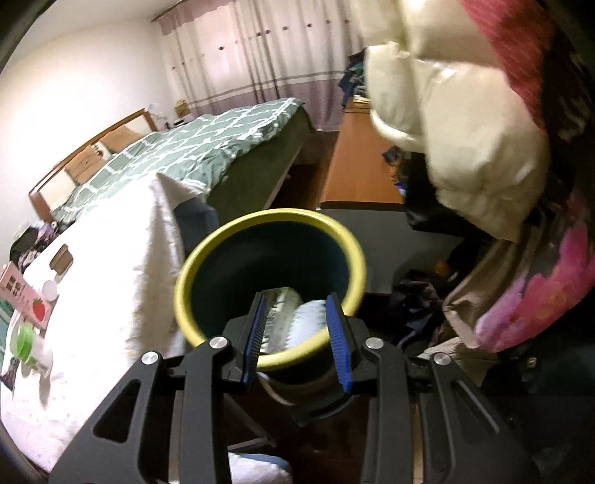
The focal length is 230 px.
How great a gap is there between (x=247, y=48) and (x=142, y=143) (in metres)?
1.756

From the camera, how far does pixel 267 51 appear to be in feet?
6.834

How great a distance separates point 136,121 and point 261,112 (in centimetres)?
203.4

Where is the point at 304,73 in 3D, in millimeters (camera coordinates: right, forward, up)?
(121, 2213, 2057)

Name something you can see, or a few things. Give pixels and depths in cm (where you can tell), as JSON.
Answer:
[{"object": "green-capped bottle", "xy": [26, 343]}, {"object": "pink carton", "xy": [22, 294]}, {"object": "pale flower-printed box", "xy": [283, 317], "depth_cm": 35.6}]

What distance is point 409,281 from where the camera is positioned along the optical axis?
0.622 meters

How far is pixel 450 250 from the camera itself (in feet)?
1.759

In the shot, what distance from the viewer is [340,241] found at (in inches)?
11.53

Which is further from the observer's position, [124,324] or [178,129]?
[178,129]

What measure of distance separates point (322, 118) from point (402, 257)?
2.509 meters

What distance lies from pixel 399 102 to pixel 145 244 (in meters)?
0.375

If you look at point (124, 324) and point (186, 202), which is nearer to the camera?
point (124, 324)

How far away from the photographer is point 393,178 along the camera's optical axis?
1.866 feet

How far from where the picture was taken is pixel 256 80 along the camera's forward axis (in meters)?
2.393

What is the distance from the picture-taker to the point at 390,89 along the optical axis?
0.194 metres

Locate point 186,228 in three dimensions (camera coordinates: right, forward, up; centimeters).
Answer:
(-29.6, 57.5, 4.1)

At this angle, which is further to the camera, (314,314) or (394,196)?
(394,196)

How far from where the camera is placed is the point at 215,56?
219.0 cm
